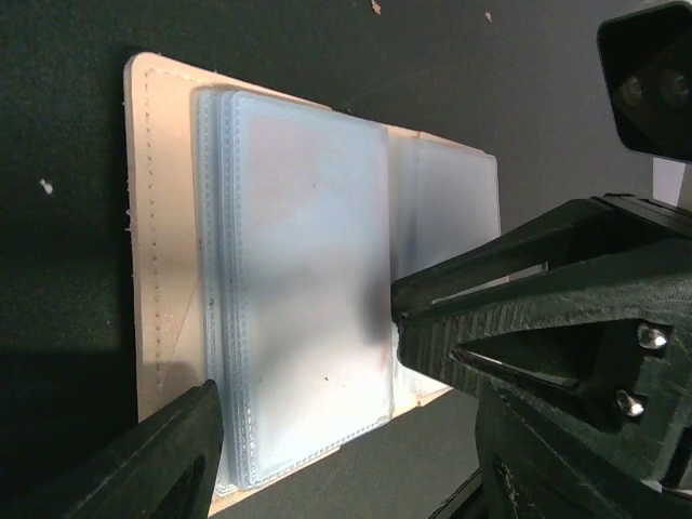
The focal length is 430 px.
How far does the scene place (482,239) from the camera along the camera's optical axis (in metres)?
0.181

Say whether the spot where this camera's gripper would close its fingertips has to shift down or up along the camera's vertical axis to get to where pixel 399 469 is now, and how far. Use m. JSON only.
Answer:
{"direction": "down", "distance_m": 0.047}

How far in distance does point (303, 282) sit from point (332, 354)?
0.024m

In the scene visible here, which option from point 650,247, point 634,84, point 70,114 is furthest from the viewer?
point 634,84

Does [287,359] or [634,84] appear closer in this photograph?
[287,359]

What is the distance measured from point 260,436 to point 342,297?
0.044 meters

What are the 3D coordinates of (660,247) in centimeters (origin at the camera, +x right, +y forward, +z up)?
(8.0, 10.7, 0.4)

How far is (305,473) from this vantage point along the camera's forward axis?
0.417ft

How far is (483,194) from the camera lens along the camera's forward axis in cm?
18.0

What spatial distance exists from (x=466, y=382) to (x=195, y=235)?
8.4 centimetres

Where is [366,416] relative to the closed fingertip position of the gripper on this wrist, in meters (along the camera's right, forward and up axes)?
(0.005, 0.038, -0.016)

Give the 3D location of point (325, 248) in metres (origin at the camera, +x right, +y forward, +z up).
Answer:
(-0.006, 0.121, 0.004)

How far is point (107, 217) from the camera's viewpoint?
0.087 metres

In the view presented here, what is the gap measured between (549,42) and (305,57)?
222mm

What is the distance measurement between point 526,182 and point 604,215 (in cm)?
11.5

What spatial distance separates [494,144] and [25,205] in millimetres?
199

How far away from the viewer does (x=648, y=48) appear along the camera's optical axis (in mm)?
122

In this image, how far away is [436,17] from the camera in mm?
174

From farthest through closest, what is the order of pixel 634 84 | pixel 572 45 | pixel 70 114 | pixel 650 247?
pixel 572 45
pixel 634 84
pixel 650 247
pixel 70 114

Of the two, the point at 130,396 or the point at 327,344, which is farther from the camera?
the point at 327,344

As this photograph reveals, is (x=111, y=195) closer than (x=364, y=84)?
Yes

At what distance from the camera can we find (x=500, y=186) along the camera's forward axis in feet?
0.723

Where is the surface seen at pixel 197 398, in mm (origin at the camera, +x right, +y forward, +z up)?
(-30, 85, -27)

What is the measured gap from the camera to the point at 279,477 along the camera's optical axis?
0.111 metres

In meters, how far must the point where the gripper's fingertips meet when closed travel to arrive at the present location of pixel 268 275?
0.038

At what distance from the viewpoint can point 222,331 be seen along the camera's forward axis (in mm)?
100

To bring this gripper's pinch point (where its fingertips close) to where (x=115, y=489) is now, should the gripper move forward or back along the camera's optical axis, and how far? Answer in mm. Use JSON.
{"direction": "back", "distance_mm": 40}
